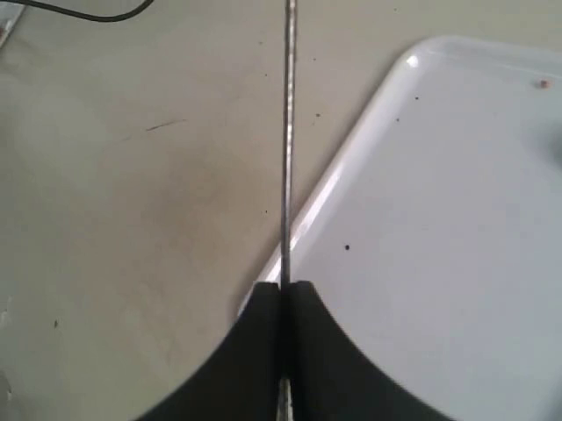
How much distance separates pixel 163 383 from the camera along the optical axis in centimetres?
33.4

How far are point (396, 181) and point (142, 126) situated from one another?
0.324 m

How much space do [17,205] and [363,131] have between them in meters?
0.519

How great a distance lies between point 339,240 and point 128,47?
0.455 m

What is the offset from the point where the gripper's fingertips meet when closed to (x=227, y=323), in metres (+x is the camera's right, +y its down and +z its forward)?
(-0.040, 0.062, 0.202)

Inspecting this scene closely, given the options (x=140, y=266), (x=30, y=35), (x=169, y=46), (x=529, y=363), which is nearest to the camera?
(x=529, y=363)

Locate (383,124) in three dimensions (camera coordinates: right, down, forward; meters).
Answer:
(0.074, -0.049, 0.307)

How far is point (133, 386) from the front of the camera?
1.154ft

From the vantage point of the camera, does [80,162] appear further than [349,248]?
Yes

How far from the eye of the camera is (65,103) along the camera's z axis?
64.4cm

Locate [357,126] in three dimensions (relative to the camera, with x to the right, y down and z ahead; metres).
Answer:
(0.057, -0.049, 0.313)

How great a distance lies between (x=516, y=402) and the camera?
0.205 metres

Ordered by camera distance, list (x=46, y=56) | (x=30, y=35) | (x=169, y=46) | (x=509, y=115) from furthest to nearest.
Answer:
(x=30, y=35) > (x=46, y=56) > (x=169, y=46) > (x=509, y=115)

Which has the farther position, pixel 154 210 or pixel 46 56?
pixel 46 56

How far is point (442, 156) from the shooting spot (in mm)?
274

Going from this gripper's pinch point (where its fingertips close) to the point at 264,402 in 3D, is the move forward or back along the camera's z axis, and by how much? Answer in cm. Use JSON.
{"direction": "back", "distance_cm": 5.4}

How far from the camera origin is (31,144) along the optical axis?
65.8cm

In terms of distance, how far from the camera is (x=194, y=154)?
424mm

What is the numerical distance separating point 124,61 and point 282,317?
0.566 m

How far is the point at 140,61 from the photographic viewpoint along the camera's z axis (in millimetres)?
562

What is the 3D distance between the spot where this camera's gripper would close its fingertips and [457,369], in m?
0.148

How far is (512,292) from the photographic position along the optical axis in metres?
0.223

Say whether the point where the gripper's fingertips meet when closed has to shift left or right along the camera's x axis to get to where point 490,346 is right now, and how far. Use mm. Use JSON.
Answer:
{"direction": "right", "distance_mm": 104}

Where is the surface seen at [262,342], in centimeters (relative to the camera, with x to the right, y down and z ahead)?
(-0.3, 2.9, 8.5)

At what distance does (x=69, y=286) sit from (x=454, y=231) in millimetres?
389

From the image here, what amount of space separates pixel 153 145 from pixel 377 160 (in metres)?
0.270

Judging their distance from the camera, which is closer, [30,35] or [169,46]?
[169,46]
